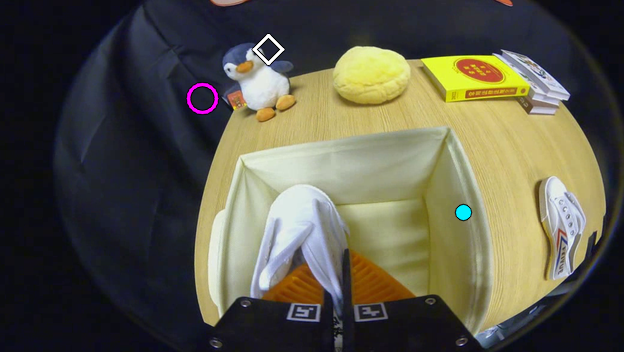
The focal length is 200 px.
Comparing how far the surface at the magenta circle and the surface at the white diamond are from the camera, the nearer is the surface at the white diamond.
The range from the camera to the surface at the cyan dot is 0.107 metres.
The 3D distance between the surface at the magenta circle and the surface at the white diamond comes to 0.353 metres.
